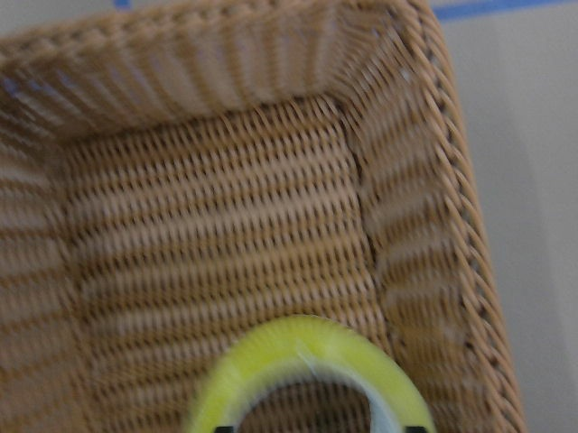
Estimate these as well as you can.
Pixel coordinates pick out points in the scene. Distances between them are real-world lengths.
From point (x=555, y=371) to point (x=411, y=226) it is 144 mm.
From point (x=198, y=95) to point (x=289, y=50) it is 58 mm.
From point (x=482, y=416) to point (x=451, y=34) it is 223 mm.
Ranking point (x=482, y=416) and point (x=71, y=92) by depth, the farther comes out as point (x=71, y=92).
